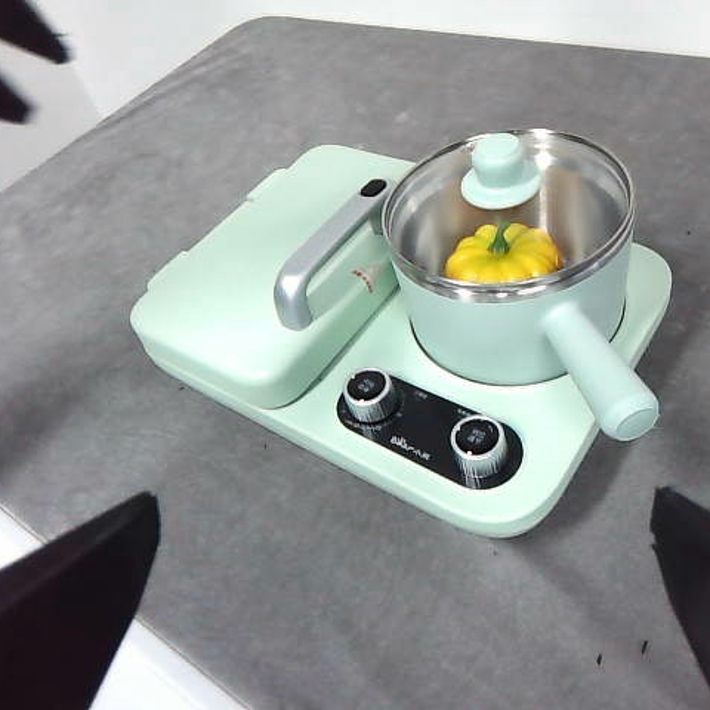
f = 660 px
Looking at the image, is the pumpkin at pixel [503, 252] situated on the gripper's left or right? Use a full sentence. From the hand's current position, the pumpkin at pixel [503, 252] is to the right.
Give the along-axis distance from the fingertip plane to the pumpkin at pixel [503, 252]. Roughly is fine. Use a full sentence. For the fingertips to be even with the pumpkin at pixel [503, 252], the arm must advance 34 centimetres.
